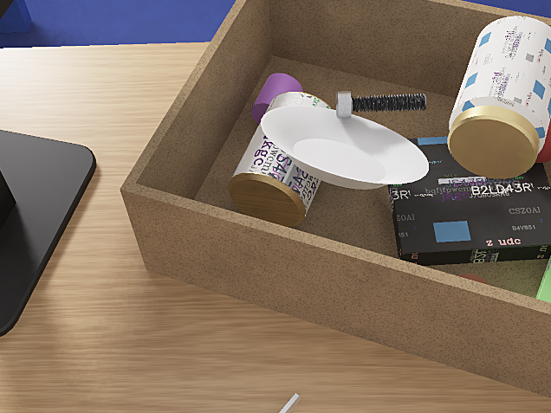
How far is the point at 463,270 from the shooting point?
728 mm

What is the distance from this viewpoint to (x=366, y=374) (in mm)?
678

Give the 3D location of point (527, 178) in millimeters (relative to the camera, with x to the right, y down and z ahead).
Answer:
(229, -25, 755)

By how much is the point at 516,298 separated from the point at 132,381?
0.32 metres

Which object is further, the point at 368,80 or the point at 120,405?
the point at 368,80

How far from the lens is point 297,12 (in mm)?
837

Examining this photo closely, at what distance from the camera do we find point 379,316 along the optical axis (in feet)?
2.16

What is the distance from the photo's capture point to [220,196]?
31.10 inches

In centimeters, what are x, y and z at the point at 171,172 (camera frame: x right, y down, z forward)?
(-9.0, -2.9, 72.0)

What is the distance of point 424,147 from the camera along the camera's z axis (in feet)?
2.57

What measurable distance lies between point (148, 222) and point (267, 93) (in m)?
0.21

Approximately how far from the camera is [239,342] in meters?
0.70

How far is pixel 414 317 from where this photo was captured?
638mm

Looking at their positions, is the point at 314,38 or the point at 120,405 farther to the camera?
the point at 314,38

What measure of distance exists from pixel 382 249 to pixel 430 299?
139mm

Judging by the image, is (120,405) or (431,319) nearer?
(431,319)

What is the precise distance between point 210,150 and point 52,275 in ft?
0.61
